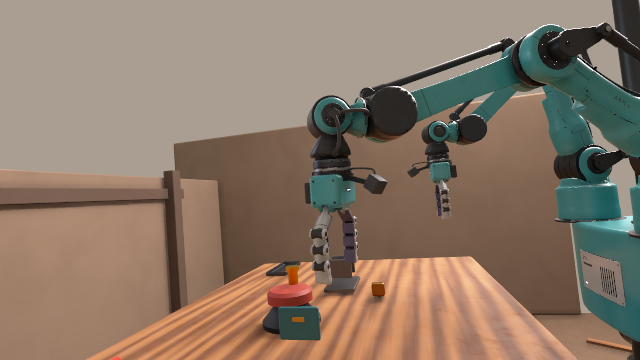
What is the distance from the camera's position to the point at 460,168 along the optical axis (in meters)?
2.84

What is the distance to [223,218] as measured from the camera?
3.37 metres

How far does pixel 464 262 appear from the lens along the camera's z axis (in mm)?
1353

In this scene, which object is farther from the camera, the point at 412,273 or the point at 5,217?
the point at 5,217

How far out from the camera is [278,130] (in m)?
3.25

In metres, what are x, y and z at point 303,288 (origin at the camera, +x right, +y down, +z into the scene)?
(-0.042, 0.275, 0.839)

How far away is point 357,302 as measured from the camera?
3.164 feet

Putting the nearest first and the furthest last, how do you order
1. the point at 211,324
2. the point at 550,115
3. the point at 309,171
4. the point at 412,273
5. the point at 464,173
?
the point at 211,324 → the point at 550,115 → the point at 412,273 → the point at 464,173 → the point at 309,171

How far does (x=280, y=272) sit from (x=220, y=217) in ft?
7.11

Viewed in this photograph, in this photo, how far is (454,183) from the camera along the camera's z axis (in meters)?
2.85

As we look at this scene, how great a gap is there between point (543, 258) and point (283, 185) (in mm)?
2301

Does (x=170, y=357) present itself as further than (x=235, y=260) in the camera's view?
No

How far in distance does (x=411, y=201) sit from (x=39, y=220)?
2559 mm

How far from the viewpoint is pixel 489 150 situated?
9.146ft

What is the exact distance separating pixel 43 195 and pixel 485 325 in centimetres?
201.4

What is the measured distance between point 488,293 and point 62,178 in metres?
2.11

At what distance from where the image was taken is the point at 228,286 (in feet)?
4.20

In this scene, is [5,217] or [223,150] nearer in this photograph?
[5,217]

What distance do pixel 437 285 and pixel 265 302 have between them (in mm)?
552

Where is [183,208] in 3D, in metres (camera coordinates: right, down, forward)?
(-1.151, 0.240, 2.788)

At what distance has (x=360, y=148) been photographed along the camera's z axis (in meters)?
3.05

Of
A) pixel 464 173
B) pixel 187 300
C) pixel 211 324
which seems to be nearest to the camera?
pixel 211 324

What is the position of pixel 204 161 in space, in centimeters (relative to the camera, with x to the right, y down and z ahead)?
(-120.0, -19.2, 343.8)
